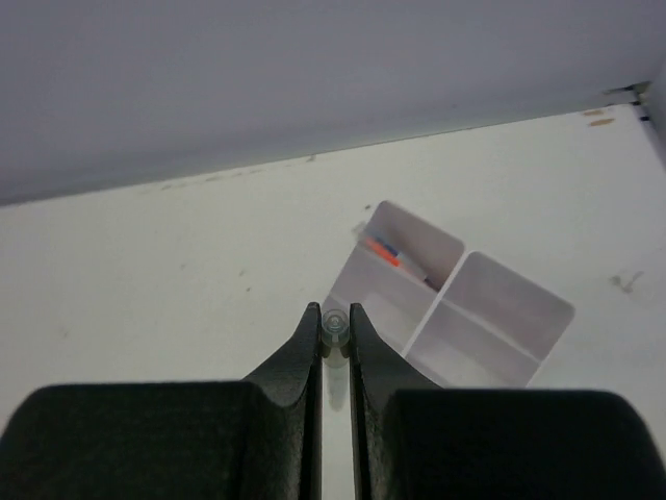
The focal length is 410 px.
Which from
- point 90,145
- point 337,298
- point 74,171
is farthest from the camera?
point 74,171

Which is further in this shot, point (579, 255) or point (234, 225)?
point (234, 225)

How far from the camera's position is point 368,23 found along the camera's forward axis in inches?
18.62

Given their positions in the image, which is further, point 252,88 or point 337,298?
point 252,88

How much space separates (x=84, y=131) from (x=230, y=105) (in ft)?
0.740

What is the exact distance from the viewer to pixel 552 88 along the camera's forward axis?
0.571 m

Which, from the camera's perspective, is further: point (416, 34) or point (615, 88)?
point (615, 88)

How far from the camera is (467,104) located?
0.589m

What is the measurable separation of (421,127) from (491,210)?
6.89 inches

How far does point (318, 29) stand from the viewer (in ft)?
1.567

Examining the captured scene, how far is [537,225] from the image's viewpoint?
0.495 metres

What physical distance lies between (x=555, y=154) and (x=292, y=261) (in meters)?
0.374

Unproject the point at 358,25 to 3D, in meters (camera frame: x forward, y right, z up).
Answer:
(0.475, 0.020, 0.270)

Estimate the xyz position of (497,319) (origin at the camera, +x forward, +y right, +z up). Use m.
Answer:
(0.353, 0.135, -0.054)

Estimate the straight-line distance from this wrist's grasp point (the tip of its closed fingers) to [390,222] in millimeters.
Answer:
259

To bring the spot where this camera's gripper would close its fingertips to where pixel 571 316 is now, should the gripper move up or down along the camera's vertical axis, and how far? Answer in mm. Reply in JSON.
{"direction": "down", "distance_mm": 28}

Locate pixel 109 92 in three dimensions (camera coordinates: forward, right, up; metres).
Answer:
(0.537, -0.307, 0.218)

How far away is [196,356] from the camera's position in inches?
19.56

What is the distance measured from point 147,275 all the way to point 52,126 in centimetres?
26.0

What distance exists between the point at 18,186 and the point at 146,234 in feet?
0.966

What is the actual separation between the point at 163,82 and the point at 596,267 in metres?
0.577

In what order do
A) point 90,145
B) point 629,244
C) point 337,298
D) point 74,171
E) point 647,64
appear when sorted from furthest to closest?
1. point 74,171
2. point 90,145
3. point 647,64
4. point 629,244
5. point 337,298

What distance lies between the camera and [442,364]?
425 mm

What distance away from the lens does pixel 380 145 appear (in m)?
0.597

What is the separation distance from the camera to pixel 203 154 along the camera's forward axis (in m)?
0.647

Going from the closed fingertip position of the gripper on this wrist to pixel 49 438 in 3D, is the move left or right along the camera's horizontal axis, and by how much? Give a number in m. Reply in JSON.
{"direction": "left", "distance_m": 0.021}

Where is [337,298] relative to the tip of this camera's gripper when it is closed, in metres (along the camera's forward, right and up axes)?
(0.254, -0.002, -0.023)
